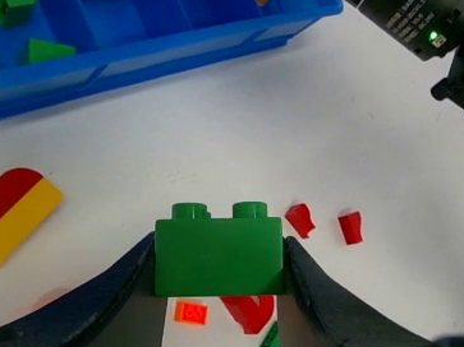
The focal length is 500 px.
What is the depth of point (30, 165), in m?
0.359
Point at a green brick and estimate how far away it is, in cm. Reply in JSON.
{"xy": [219, 249], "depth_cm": 12.3}
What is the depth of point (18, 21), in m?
0.360
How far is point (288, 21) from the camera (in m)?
0.430
